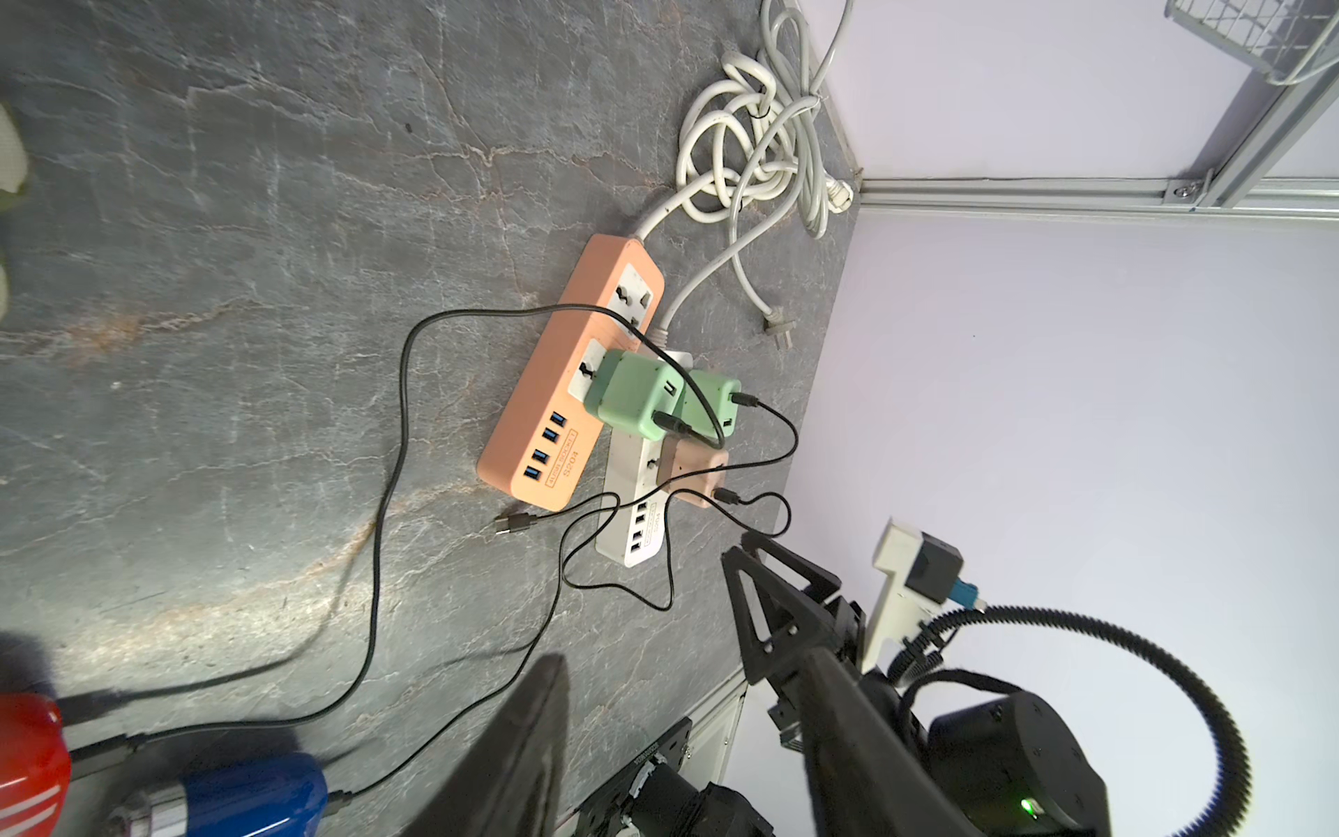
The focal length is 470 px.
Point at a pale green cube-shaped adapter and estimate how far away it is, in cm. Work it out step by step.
Pixel: (639, 385)
Opposite edges: (595, 378), (673, 409)
Span in pixels = sqrt((673 - 595)^2 + (409 - 378)^2) = 84 px
Actual span: about 5.1 cm
Distance from the camera = focal length * actual span / span in pixels = 470 * 5.1 / 84 = 28.5 cm
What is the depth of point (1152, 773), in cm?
55.8
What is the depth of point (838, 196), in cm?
56.2
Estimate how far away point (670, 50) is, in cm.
31.7
